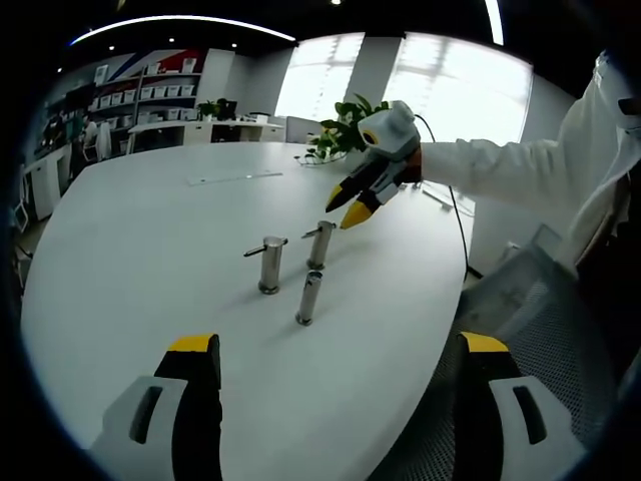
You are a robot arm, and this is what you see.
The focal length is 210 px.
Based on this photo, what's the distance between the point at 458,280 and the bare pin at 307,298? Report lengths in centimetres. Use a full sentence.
Measured point to point, the point at 458,280 and the bare pin at 307,298 are 32.1 centimeters apart.
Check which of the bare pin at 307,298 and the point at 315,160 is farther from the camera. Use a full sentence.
Measured from the camera, the farther of the bare pin at 307,298 and the point at 315,160 is the point at 315,160.
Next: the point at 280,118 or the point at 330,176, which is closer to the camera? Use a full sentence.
Depth-wise, of the point at 280,118 and the point at 330,176, the nearer is the point at 330,176.
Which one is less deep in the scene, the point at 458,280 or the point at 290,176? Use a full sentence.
For the point at 458,280 versus the point at 290,176, closer to the camera is the point at 458,280.
